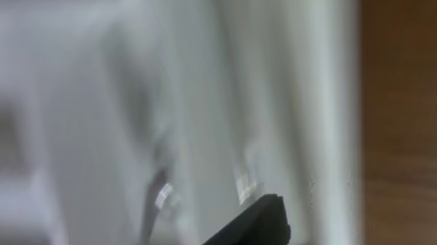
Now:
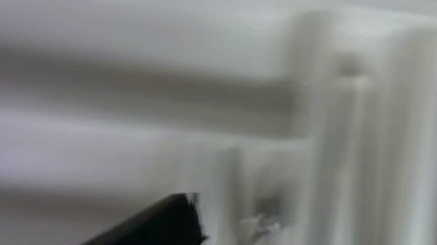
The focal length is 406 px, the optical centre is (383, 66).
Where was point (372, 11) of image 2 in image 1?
out of view
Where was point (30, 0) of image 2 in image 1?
out of view
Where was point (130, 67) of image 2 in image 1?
out of view
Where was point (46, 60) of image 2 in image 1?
out of view
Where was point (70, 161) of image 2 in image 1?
out of view
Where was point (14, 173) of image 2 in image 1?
out of view
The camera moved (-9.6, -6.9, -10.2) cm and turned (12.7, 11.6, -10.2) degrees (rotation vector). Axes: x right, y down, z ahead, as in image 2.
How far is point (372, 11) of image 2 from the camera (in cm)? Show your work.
Same point in image 1: out of view, so can't triangulate
Depth ≈ 28.3 cm
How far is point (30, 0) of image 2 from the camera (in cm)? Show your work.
Same point in image 1: out of view, so can't triangulate
Depth ≈ 30.5 cm
